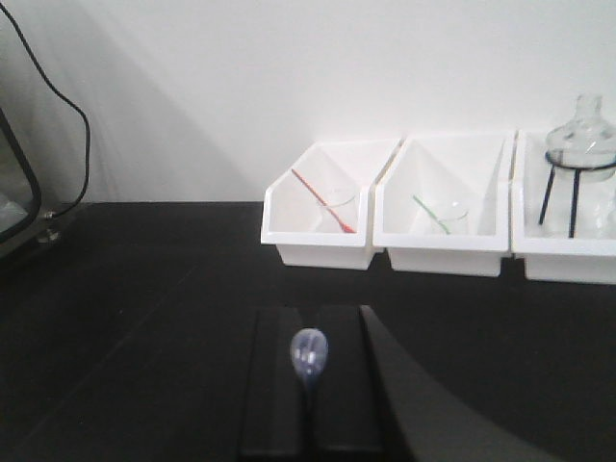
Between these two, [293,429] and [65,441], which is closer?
[293,429]

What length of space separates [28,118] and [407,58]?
0.85 metres

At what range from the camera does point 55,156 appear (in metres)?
1.09

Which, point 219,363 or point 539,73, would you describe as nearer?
point 219,363

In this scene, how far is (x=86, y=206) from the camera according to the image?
111.6cm

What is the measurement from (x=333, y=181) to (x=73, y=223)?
1.995 ft

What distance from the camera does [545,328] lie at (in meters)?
0.49

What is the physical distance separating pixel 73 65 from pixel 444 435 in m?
1.05

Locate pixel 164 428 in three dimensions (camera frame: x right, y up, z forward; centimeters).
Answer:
(-14.4, -21.2, 47.6)

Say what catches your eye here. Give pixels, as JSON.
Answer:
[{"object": "transparent chemical", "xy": [308, 355]}]

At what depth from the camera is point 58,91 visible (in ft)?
3.09

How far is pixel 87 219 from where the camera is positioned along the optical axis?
1.04m

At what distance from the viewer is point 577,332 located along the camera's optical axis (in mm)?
474

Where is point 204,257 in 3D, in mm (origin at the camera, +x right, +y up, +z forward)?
(-169, -67, 772)

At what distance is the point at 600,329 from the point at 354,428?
48.5cm

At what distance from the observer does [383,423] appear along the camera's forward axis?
80 millimetres

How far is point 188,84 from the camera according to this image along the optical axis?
2.815 feet

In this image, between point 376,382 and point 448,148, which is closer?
point 376,382
